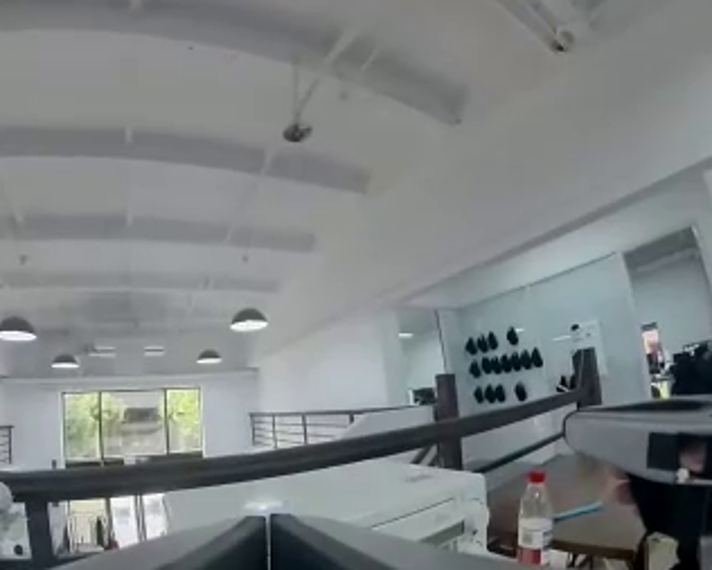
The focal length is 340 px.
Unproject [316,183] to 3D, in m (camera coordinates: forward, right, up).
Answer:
(3.886, -0.417, 1.165)

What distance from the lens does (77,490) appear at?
19.68 inches

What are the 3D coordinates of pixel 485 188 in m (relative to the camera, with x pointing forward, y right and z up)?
(3.006, 1.128, 0.839)

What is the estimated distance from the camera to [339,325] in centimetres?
513.4

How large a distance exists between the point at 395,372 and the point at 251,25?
3.931m

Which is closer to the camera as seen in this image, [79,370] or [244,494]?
[244,494]

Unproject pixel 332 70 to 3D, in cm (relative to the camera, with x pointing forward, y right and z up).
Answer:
(247.5, -10.7, 163.8)

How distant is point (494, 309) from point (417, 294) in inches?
70.45

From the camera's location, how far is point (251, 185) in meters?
3.911

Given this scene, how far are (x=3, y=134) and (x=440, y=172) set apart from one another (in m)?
4.233

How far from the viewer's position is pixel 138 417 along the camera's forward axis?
15.486ft

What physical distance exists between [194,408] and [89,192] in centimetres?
403.8

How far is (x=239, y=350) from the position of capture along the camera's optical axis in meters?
6.173

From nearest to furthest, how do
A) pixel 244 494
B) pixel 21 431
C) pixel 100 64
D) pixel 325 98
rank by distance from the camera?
pixel 244 494, pixel 100 64, pixel 325 98, pixel 21 431

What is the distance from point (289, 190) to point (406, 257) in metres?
1.610

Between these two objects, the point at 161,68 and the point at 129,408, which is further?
the point at 129,408

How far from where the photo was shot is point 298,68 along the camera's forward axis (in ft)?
7.880

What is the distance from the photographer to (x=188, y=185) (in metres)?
3.610

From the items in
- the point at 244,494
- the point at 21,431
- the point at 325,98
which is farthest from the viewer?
the point at 21,431

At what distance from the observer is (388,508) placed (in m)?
0.347

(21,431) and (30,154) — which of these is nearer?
(30,154)

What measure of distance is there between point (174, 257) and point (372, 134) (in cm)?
325.4

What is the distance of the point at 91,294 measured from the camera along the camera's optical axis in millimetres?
4618
